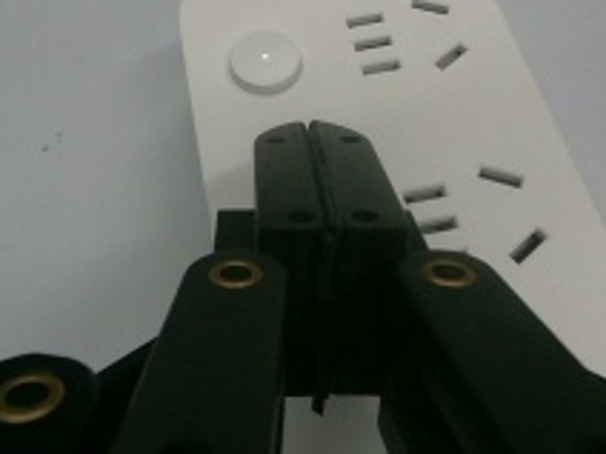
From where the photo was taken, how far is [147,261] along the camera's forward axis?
0.469ft

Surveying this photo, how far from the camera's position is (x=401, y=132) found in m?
0.120

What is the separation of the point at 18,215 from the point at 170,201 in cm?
3.8

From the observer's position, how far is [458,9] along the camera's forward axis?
5.19 inches

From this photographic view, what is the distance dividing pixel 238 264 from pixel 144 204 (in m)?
0.080

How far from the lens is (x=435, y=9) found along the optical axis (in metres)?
0.132

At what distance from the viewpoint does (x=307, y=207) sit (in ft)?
0.276

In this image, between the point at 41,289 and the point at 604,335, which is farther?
the point at 41,289

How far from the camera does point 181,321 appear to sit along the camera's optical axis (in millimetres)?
67

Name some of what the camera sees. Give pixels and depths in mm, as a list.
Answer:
- round button (264, 61): 126 mm

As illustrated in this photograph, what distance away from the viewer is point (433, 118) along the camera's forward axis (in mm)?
121

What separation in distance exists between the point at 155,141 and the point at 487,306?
4.24 inches

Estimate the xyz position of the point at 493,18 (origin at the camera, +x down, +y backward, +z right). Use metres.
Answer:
(-0.044, -0.131, 0.040)

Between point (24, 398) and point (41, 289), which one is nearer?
point (24, 398)

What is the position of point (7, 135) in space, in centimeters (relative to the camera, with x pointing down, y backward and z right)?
(-2.4, -15.8, -7.8)

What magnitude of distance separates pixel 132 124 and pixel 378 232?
0.327 ft

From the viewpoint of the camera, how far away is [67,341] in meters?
0.135

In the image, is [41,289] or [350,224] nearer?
[350,224]
